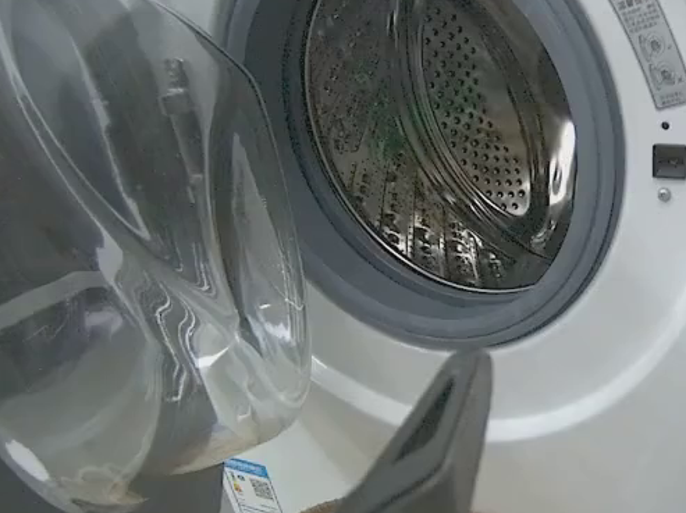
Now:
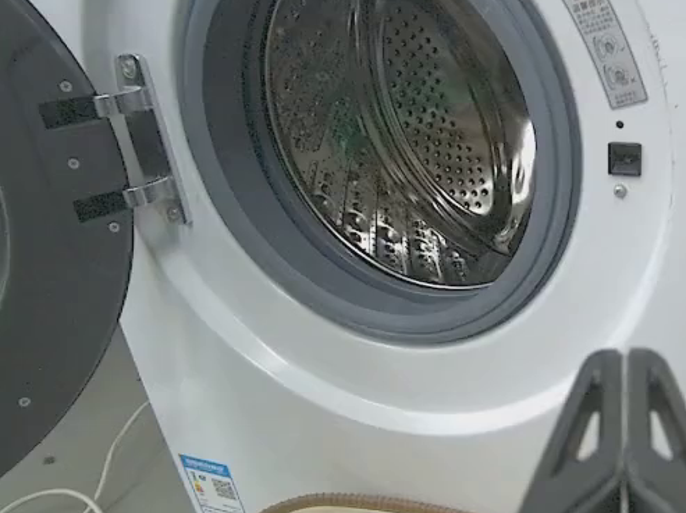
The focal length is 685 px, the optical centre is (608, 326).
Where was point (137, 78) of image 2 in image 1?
[180, 80]
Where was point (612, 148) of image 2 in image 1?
[657, 149]
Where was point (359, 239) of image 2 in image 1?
[397, 241]
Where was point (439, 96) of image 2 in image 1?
[476, 97]
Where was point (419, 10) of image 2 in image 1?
[459, 10]
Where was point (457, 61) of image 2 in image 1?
[496, 62]
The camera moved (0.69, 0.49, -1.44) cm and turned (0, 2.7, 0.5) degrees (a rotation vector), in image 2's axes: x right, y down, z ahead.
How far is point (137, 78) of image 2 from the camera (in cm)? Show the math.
Same point in image 1: (180, 80)
Lens distortion: too large to triangulate
Depth ≈ 54.2 cm
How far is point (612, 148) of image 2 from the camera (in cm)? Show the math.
Same point in image 1: (657, 149)
Lens distortion: small
Without the rotation = (657, 149) rotated by (0, -2.7, -0.5) degrees = (623, 149)
Disparity in x = 623 - 612 = 11 px
Pixels from centre = 623 - 608 = 15 px
Depth = (focal length · move right - pixels from centre · move ahead) / disparity = (685 · 0.69 - 15 · (-1.44)) / 11 = (472.65 - (-21.6)) / 11 = 494.25 / 11 = 44.9 cm
